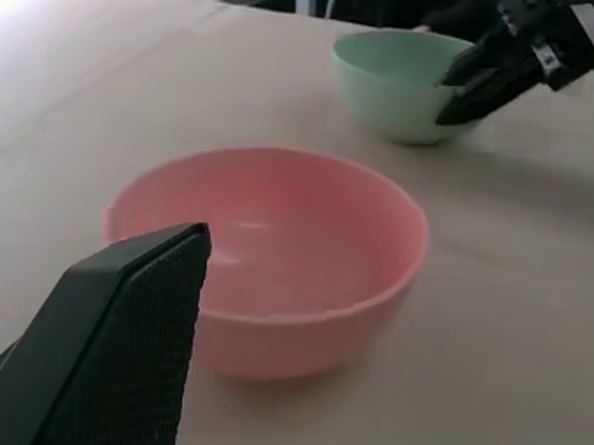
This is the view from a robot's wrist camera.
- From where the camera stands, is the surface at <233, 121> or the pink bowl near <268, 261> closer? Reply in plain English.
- The pink bowl near <268, 261> is nearer the lens.
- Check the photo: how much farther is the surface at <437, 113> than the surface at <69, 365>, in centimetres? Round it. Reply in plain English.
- The surface at <437, 113> is 38 centimetres farther back.
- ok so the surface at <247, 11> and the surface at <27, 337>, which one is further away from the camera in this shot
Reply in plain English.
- The surface at <247, 11> is further away.
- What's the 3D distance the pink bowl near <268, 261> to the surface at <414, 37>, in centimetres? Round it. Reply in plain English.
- The distance is about 29 centimetres.
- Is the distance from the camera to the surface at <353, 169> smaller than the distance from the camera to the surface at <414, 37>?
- yes
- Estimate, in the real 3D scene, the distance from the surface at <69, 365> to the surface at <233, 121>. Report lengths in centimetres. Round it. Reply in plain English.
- Best guess: 43 centimetres.
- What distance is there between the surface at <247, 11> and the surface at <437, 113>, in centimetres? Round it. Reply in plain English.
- Best guess: 37 centimetres.
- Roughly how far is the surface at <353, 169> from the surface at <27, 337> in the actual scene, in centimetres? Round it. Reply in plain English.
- They're about 28 centimetres apart.
